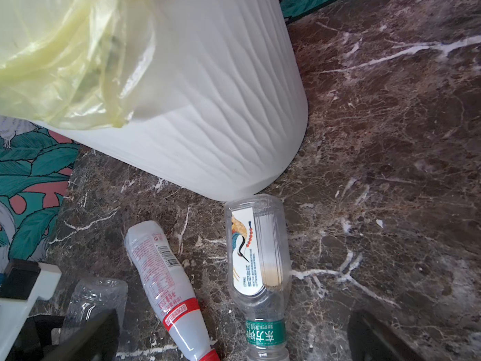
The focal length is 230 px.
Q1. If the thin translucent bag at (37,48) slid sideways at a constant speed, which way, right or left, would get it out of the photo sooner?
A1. Left

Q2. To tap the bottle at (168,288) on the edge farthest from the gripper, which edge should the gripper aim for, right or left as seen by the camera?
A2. Left

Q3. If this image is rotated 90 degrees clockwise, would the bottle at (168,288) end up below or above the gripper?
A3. Above

